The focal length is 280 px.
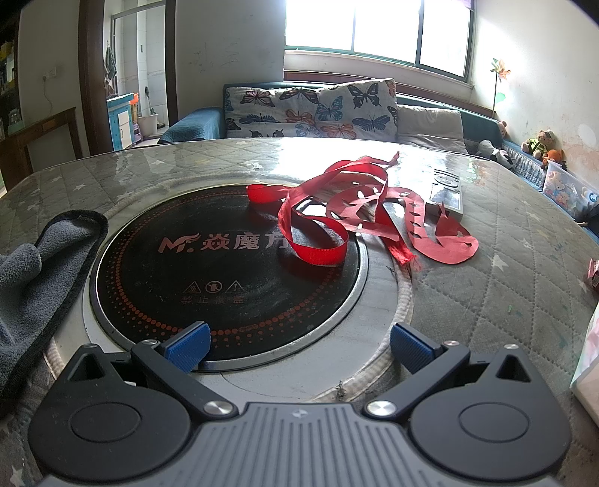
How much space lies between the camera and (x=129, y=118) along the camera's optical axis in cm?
258.6

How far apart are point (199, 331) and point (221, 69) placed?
2017 mm

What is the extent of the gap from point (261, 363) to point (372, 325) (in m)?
0.07

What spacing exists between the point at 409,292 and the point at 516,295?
103 mm

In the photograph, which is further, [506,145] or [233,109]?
[506,145]

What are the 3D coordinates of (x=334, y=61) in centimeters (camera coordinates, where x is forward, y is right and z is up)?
(206.9, 31.5, 181.1)

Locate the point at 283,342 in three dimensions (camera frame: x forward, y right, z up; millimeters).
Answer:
(152, -9, -47)

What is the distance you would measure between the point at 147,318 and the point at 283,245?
11.8 cm

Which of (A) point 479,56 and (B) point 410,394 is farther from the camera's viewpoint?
(A) point 479,56

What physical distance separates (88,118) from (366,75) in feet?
8.16

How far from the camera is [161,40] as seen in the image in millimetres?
2791

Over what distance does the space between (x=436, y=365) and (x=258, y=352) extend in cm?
10.0

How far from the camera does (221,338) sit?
15.1 centimetres

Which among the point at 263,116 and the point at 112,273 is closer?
the point at 112,273

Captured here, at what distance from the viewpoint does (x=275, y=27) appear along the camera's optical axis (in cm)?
140.2

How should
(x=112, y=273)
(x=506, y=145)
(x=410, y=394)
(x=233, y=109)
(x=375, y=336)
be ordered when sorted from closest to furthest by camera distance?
(x=410, y=394) < (x=375, y=336) < (x=112, y=273) < (x=233, y=109) < (x=506, y=145)

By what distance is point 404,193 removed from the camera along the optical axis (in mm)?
294

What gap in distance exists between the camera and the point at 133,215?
256 mm

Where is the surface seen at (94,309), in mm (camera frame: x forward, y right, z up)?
(156, -146, -36)

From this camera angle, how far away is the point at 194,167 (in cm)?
35.9

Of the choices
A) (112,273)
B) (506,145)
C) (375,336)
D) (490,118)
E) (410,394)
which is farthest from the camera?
(490,118)

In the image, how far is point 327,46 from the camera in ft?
6.73

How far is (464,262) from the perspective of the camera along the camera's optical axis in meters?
0.21
